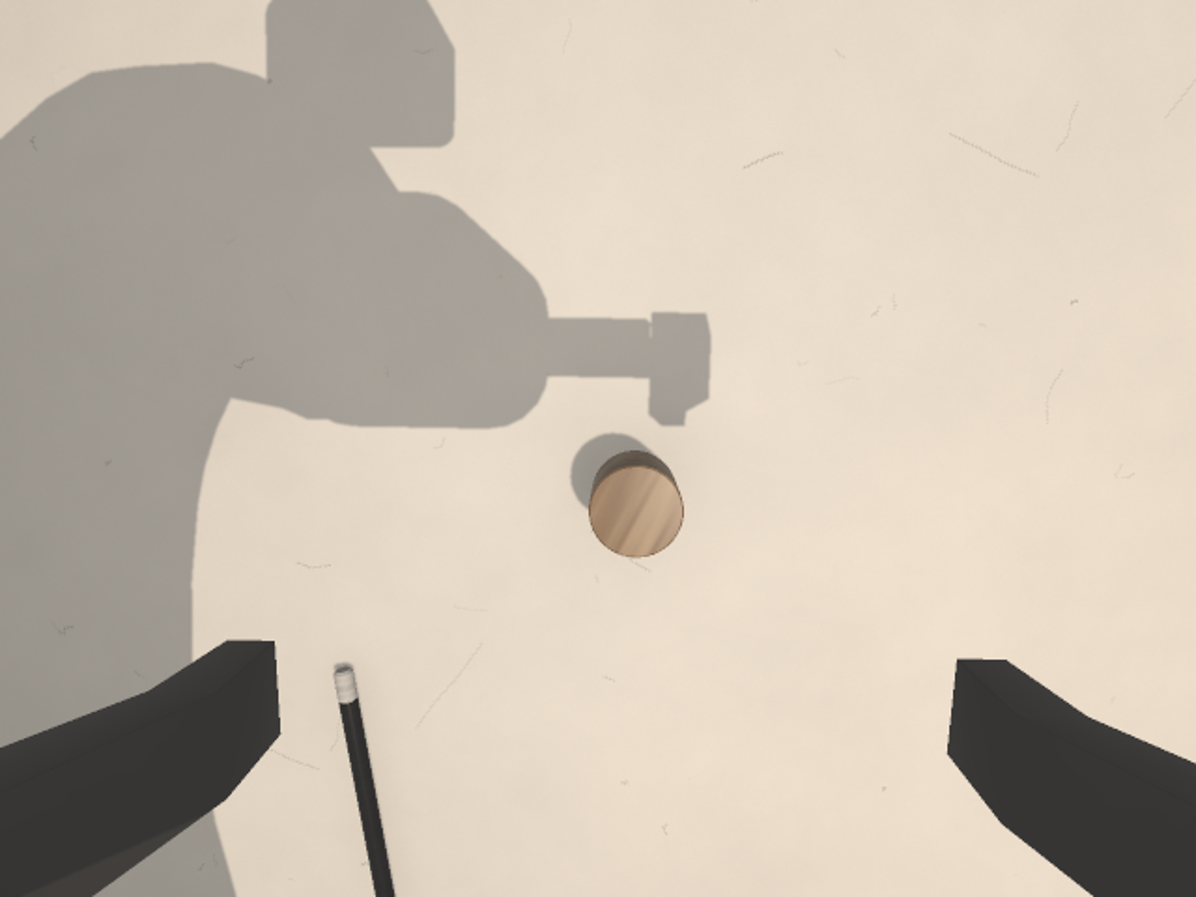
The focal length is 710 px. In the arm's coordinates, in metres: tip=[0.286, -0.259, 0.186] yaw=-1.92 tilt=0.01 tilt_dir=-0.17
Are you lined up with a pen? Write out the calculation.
Pen: pixel (363, 782)
Spot straight below the gripper: (614, 509)
Error right in the image ~ -0.092 m
Error up in the image ~ -0.112 m
Image right, in the arm's axes = (cos(yaw), sin(yaw)) = (cos(-1.92), sin(-1.92)) = (-0.342, -0.940)
Image up, in the arm's axes = (-sin(yaw), cos(yaw)) = (0.940, -0.342)
Move = error right * image right + error up * image up = -0.092 * (-0.342, -0.940) + (-0.112) * (0.940, -0.342) = (-0.074, 0.125) m
Goal = tip + move = (0.286, -0.259) + (-0.074, 0.125) = (0.212, -0.134) m
Length of the move = sqrt((-0.074)**2 + 0.125**2) = 0.145 m
Lined up (within 0.02 m)? 0.145 >= 0.02, so no
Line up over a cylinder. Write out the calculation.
Cylinder: pixel (636, 505)
Spot straight below the gripper: (614, 509)
Error right in the image ~ 0.007 m
Error up in the image ~ 0.002 m
Image right, in the arm's axes = (cos(yaw), sin(yaw)) = (cos(-1.92), sin(-1.92)) = (-0.342, -0.940)
Image up, in the arm's axes = (-sin(yaw), cos(yaw)) = (0.940, -0.342)
Move = error right * image right + error up * image up = 0.007 * (-0.342, -0.940) + 0.002 * (0.940, -0.342) = (-0.001, -0.007) m
Goal = tip + move = (0.286, -0.259) + (-0.001, -0.007) = (0.285, -0.266) m
Length of the move = sqrt((-0.001)**2 + (-0.007)**2) = 0.007 m
Already lined up (within 0.02 m)? 0.007 < 0.02, so yes
